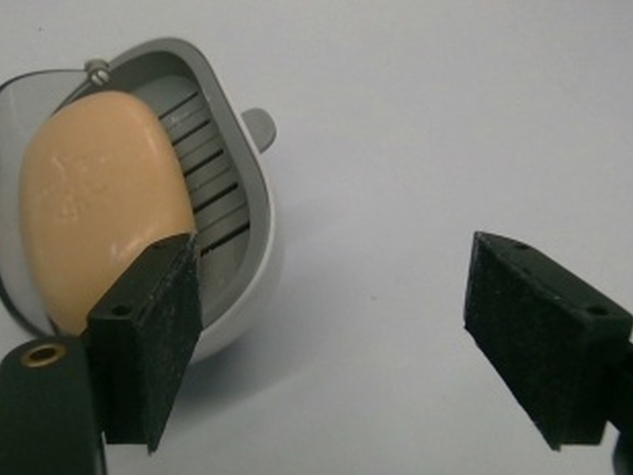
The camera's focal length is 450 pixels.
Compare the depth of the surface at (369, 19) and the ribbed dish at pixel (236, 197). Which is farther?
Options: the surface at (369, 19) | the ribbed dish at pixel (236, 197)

the surface at (369, 19)

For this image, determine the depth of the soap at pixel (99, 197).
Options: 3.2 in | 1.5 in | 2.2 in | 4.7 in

4.7 in

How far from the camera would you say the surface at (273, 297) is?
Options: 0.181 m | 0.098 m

0.181 m

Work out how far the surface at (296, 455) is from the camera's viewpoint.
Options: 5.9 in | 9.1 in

5.9 in

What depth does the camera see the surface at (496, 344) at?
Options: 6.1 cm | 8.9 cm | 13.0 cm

8.9 cm

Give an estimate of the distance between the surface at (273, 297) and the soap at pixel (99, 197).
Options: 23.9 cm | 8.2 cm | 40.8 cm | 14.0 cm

8.2 cm

